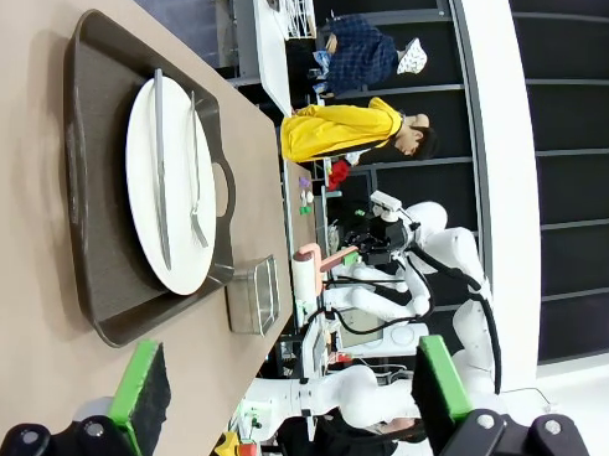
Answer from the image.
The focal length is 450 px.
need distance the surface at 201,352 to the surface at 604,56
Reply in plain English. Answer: Roughly 5.33 m.
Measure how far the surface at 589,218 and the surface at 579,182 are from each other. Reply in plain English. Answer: I'd say 0.40 m.
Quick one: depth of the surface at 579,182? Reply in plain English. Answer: The depth is 4.20 m.
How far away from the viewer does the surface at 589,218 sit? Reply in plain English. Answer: 4.20 m from the camera.
